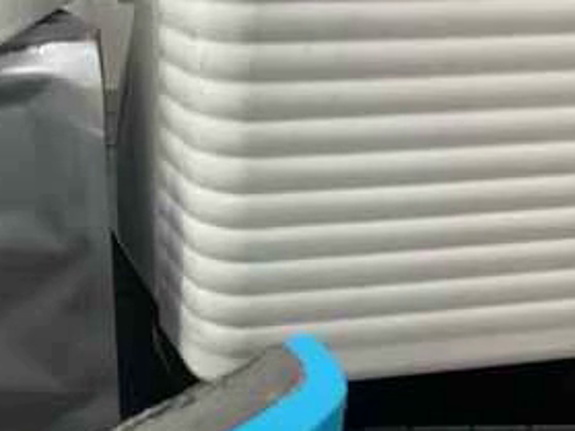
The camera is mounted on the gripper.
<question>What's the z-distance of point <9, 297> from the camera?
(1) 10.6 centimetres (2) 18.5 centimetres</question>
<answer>(2) 18.5 centimetres</answer>
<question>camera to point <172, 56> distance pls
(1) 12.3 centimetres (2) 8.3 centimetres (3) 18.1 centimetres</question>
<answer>(3) 18.1 centimetres</answer>
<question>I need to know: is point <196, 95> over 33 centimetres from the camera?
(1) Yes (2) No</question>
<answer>(2) No</answer>
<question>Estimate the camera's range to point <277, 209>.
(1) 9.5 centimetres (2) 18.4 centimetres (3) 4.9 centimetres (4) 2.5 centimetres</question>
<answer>(2) 18.4 centimetres</answer>
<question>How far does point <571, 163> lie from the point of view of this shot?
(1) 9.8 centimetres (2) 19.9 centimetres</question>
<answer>(2) 19.9 centimetres</answer>
